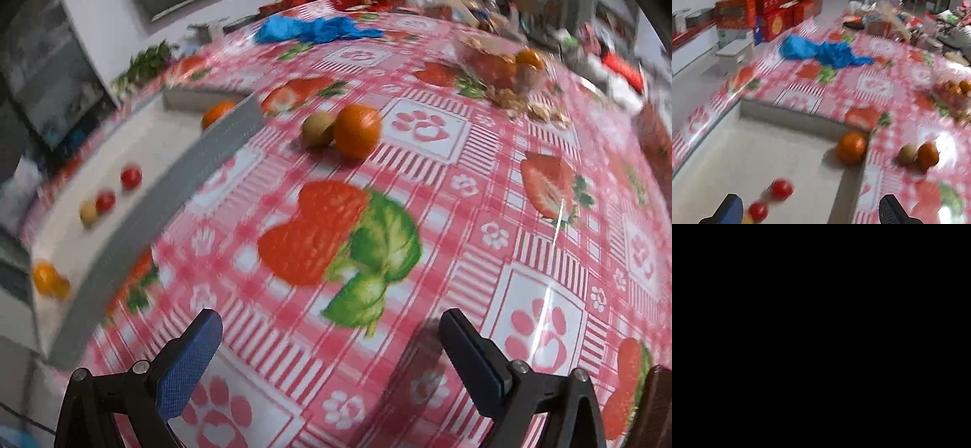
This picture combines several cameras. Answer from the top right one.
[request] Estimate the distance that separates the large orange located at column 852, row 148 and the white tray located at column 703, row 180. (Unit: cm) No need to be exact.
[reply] Approx. 20 cm
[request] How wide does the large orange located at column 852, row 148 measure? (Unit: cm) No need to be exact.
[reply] Approx. 4 cm
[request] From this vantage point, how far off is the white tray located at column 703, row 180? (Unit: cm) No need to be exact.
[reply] Approx. 26 cm
